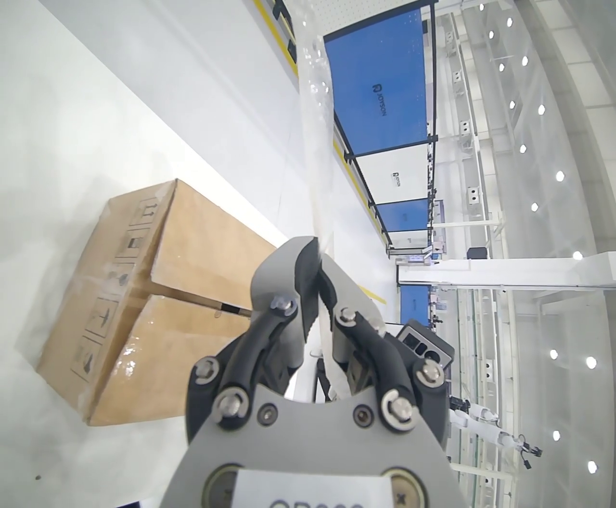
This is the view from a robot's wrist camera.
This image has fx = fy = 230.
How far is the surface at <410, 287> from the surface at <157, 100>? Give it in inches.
About 260.4 in
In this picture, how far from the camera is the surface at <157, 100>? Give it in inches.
About 37.0 in
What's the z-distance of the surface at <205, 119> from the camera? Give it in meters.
About 1.159 m
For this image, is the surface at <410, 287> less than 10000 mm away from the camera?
Yes
